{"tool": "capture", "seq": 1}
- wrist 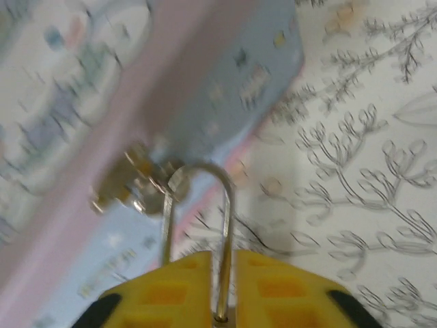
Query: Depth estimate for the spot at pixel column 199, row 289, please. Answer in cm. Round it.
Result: That's 7 cm.
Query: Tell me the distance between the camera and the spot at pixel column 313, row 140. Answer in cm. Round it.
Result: The spot at pixel column 313, row 140 sits about 12 cm away.
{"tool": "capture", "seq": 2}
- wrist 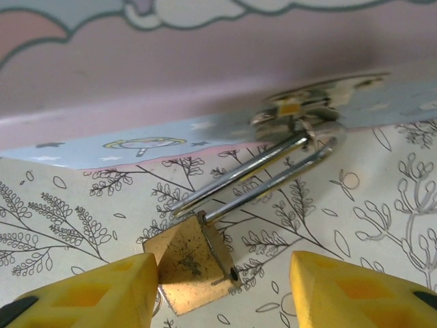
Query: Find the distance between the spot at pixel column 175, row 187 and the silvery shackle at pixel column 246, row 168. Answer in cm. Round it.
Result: ~3 cm
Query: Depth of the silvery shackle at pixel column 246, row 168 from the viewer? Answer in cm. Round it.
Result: 10 cm from the camera.
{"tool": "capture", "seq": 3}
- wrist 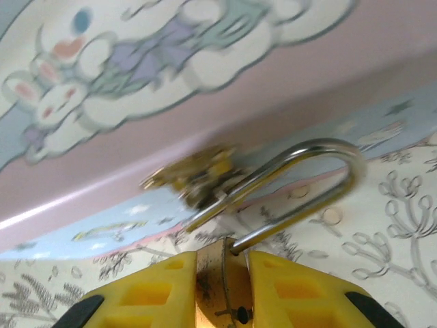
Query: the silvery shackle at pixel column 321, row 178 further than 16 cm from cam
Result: no
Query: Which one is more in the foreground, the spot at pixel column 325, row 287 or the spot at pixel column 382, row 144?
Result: The spot at pixel column 325, row 287 sits closer.
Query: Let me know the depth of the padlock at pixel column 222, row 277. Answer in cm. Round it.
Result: The padlock at pixel column 222, row 277 sits about 8 cm away.
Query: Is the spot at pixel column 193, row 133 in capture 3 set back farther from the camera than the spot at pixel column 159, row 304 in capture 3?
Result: no
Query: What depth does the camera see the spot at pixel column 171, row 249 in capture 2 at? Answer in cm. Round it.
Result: Approximately 10 cm.
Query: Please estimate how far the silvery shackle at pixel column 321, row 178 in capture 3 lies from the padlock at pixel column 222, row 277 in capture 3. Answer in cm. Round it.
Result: roughly 6 cm
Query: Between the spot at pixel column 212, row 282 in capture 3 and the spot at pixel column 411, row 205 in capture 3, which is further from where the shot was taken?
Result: Looks like the spot at pixel column 411, row 205 in capture 3.
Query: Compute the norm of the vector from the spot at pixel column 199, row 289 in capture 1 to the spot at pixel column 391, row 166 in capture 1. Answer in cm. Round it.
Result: About 9 cm apart.
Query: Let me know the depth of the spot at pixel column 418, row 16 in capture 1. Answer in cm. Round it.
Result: The depth is 11 cm.
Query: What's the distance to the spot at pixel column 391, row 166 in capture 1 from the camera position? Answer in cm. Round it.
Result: Close to 10 cm.
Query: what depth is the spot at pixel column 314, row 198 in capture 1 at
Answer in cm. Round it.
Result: I'd estimate 11 cm.
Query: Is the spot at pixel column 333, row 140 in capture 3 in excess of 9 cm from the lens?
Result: no
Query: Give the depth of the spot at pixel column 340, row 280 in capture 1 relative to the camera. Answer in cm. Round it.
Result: Maybe 10 cm.
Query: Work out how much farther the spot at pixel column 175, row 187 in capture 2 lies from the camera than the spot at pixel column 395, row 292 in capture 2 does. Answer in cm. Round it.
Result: By about 5 cm.
